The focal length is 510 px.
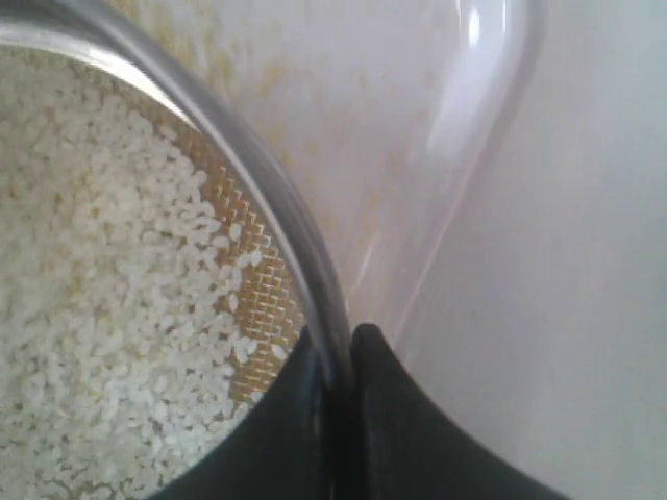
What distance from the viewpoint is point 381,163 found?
162 mm

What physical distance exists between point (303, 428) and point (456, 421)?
0.110 meters

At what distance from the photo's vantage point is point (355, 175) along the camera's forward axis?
16.3 cm

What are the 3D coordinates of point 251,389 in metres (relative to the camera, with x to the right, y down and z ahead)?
(-0.022, 0.044, 0.140)

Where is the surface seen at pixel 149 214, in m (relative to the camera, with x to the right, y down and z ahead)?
(-0.050, -0.004, 0.141)

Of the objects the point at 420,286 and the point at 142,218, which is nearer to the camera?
the point at 142,218

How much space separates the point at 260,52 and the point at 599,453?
167 mm

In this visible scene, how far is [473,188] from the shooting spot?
0.535ft

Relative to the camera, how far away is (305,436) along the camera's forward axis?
74 millimetres

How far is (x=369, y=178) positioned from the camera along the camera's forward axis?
0.163m

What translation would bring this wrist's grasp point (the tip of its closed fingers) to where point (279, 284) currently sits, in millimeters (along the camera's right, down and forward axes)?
(-16, -18, 19)

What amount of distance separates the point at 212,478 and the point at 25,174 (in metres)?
0.115

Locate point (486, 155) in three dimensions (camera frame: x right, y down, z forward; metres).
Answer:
(0.048, -0.023, 0.161)

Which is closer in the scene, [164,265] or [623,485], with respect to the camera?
[164,265]

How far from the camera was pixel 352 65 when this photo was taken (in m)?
0.159

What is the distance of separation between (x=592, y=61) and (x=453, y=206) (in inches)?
2.28

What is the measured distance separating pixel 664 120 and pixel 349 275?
0.104 meters

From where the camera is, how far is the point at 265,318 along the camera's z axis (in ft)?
0.462

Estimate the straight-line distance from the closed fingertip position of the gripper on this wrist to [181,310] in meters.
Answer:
0.049

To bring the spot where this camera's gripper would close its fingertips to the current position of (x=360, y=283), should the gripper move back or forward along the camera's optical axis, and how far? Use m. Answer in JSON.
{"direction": "forward", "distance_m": 0.047}

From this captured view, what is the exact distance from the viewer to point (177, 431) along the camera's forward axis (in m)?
0.139

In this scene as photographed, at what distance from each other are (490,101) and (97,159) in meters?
0.116

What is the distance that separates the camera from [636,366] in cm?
16.1

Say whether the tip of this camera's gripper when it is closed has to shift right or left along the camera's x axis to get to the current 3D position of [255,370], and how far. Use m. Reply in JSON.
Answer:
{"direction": "left", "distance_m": 0.022}

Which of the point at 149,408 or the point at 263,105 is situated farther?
the point at 263,105
